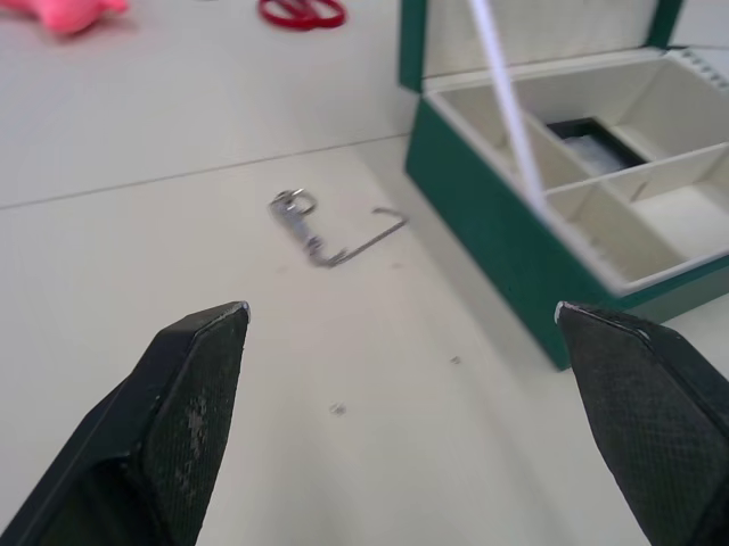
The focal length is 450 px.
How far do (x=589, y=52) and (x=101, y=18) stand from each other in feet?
1.368

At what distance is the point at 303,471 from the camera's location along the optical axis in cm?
17.2

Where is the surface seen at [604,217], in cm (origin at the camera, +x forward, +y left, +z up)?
(26.8, -14.5, 3.4)

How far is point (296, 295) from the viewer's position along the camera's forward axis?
23.4cm

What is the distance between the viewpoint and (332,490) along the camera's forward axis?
170 millimetres

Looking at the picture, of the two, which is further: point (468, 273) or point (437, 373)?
point (468, 273)

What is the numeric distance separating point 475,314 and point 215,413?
180mm

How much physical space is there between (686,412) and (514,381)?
0.157 m

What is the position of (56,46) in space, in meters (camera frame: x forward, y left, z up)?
(0.364, 0.253, 0.188)

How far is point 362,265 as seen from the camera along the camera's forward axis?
252 mm

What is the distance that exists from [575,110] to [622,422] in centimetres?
32.0

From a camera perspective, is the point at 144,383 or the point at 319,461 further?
the point at 319,461

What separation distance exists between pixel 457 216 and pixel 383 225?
45 millimetres

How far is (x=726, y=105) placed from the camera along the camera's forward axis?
1.020ft

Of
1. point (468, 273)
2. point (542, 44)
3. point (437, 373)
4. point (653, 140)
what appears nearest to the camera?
point (437, 373)

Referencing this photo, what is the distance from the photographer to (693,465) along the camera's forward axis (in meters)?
0.061

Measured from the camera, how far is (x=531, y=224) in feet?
0.693

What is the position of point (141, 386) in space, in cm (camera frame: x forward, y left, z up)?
(6.3, 3.2, -1.6)

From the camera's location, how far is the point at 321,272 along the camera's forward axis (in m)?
0.246

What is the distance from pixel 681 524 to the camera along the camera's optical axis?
0.209ft

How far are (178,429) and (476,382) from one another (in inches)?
6.71

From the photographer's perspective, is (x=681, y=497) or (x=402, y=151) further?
(x=402, y=151)

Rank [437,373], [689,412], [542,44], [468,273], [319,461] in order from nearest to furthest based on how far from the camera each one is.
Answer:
[689,412]
[319,461]
[437,373]
[468,273]
[542,44]
